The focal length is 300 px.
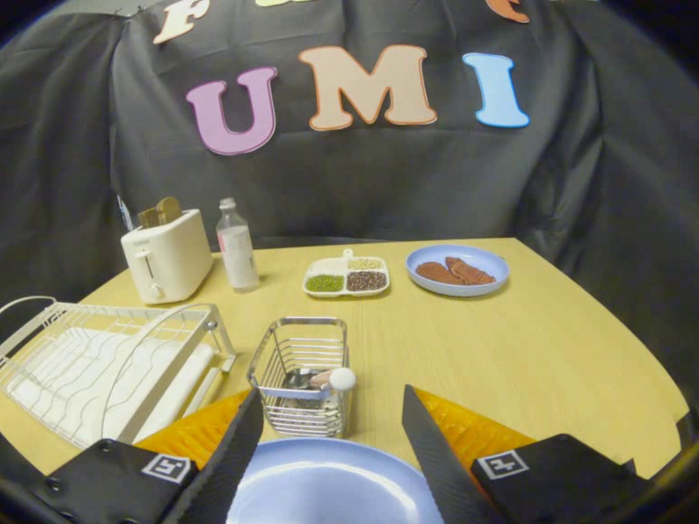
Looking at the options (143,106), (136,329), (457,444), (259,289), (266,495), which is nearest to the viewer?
(457,444)

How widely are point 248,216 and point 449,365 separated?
29.12 inches

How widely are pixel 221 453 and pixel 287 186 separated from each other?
2.668 feet

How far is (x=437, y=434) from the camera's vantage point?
0.088m

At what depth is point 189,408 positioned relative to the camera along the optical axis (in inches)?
9.47

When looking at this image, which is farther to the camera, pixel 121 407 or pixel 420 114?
pixel 420 114

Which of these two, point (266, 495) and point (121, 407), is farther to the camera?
point (121, 407)

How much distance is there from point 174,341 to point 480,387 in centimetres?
42.4

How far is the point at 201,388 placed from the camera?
274mm

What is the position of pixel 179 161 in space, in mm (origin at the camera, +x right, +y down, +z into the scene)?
(-535, -379, 784)

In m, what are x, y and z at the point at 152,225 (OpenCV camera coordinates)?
(-0.395, -0.092, 0.500)

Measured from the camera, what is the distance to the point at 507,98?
2.110 ft

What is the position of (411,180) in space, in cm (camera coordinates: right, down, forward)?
(17.2, -25.9, 77.6)

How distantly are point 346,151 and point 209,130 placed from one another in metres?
0.428

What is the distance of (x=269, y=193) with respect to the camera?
32.22 inches

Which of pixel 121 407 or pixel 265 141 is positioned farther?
pixel 265 141

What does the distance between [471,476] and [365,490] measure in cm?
18.6

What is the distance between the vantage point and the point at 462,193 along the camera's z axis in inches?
30.48

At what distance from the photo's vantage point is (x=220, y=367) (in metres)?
0.330

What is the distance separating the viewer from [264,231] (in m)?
0.867

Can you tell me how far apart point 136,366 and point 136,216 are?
814 mm

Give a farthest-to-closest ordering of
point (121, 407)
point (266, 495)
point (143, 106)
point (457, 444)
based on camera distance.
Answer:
1. point (143, 106)
2. point (121, 407)
3. point (266, 495)
4. point (457, 444)

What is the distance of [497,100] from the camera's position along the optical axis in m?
0.651
